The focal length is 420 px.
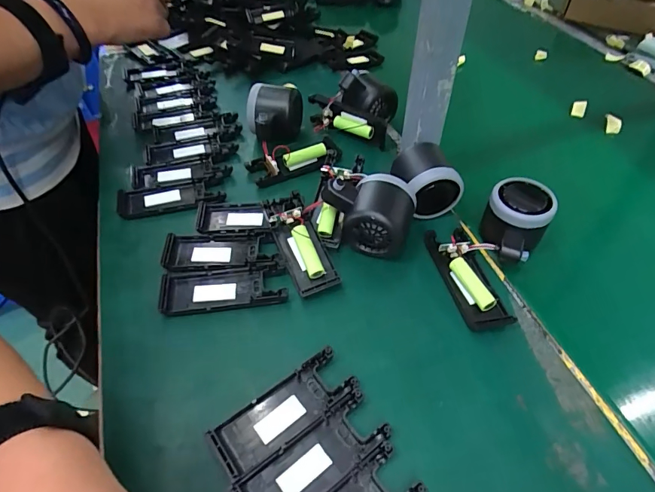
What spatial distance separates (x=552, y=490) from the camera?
26.6 cm

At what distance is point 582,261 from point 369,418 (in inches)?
27.04

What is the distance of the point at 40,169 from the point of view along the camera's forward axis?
53.0cm

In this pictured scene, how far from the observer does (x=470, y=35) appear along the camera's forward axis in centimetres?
68.5

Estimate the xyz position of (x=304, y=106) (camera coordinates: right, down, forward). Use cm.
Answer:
(-2.8, -17.0, 51.5)

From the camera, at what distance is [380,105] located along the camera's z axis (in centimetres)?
50.4

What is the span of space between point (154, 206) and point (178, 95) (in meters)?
0.222

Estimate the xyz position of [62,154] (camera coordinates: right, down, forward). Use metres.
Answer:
(-0.359, -0.123, 0.572)

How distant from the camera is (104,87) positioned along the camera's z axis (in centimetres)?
60.2

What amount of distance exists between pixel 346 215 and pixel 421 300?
98mm

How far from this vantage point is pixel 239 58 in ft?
2.093

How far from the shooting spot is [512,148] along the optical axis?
0.603m

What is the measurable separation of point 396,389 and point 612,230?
0.642m

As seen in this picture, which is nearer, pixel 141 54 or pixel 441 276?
pixel 441 276

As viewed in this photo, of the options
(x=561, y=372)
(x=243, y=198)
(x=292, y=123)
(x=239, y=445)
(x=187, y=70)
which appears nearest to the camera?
(x=239, y=445)

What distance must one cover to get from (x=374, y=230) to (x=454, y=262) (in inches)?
3.03

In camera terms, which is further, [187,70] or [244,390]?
[187,70]

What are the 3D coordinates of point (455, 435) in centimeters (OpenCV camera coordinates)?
(8.8, 13.1, 29.1)

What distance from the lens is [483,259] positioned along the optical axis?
0.398 metres

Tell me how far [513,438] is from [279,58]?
0.590m

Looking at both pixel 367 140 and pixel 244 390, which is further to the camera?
pixel 367 140

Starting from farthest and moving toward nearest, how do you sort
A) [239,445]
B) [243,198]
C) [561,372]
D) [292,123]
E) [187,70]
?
[187,70]
[292,123]
[243,198]
[561,372]
[239,445]

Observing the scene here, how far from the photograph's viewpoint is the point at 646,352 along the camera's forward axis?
88.6 centimetres
